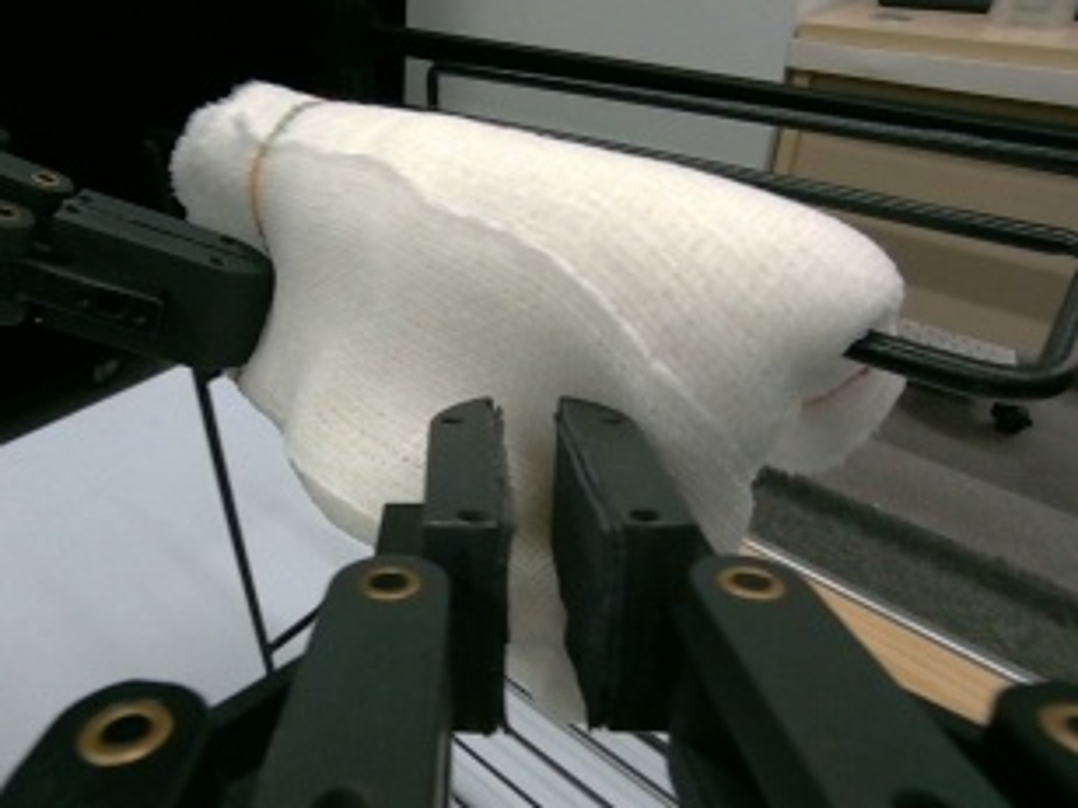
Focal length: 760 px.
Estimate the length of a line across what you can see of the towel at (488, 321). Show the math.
True size ≈ 8.1 cm
Endpoints: (323, 508), (634, 158)
Size in pixels = √((634 - 323)² + (508 - 158)²) = 468 px
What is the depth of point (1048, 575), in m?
1.21
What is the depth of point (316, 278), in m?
0.14
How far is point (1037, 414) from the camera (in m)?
1.54
